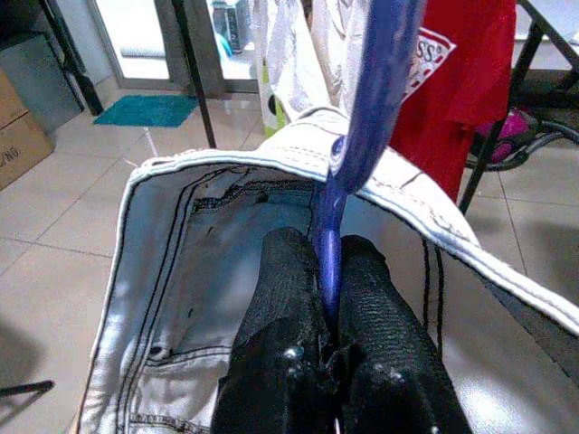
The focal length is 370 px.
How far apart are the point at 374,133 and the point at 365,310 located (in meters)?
0.031

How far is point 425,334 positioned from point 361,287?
1.3 centimetres

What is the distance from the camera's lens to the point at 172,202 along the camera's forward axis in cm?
10.9

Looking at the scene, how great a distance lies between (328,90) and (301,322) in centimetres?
82.8

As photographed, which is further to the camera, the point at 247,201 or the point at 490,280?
the point at 247,201

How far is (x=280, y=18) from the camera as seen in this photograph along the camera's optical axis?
78.1 cm

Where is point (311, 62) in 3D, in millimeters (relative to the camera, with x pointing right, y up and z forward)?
(49, 321, 776)

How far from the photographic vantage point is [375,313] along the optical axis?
0.062 m

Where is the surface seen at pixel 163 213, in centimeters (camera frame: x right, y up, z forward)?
(-3.7, 0.0, 10.9)

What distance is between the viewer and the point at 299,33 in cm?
75.5

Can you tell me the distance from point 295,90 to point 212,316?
73.5cm

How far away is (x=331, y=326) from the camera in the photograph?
0.067 meters

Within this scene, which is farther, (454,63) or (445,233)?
(454,63)

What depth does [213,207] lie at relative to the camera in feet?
0.393

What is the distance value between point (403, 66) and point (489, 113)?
0.824 meters

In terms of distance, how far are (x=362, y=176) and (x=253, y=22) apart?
0.956 metres

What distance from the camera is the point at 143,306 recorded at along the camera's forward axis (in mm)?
121

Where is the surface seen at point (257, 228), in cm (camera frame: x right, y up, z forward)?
(-1.1, -0.6, 13.2)

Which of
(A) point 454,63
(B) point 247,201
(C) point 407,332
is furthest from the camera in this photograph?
(A) point 454,63

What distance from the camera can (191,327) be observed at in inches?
5.41

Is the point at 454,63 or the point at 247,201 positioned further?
the point at 454,63

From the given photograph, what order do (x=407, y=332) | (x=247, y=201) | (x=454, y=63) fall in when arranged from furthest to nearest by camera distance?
(x=454, y=63) > (x=247, y=201) > (x=407, y=332)

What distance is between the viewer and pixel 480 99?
2.380 ft
